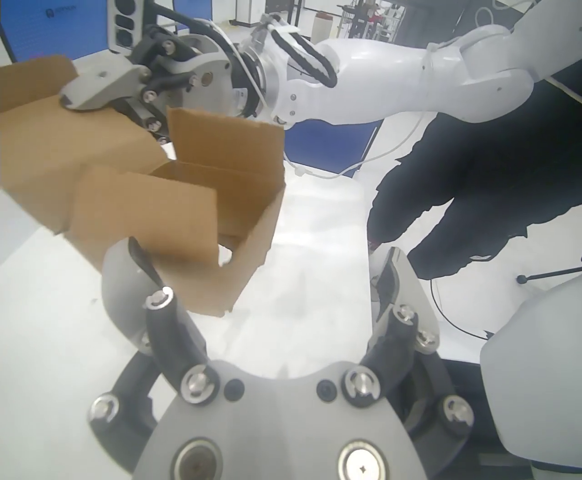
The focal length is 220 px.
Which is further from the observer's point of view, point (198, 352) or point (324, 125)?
point (324, 125)

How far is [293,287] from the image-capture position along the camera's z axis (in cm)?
36.3

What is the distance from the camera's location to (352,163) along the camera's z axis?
0.68 meters

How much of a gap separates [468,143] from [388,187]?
317mm

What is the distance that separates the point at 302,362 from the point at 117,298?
27.5cm

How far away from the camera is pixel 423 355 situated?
7.6 centimetres

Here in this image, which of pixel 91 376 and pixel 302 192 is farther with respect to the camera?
pixel 302 192

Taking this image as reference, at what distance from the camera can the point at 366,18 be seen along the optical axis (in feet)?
11.49

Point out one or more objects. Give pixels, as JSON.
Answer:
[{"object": "carton", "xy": [182, 208]}]

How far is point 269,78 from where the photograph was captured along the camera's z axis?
8.61 inches

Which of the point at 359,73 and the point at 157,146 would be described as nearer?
the point at 157,146

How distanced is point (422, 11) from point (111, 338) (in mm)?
1926

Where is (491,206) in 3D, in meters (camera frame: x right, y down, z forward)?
(0.596, -0.097, 0.589)

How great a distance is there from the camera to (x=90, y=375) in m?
0.25

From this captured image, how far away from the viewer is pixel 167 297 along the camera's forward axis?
0.08 meters

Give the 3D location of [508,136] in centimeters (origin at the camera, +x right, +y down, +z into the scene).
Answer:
(53.1, -24.4, 46.7)

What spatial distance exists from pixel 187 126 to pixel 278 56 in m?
0.13

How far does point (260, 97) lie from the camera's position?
21.5 cm
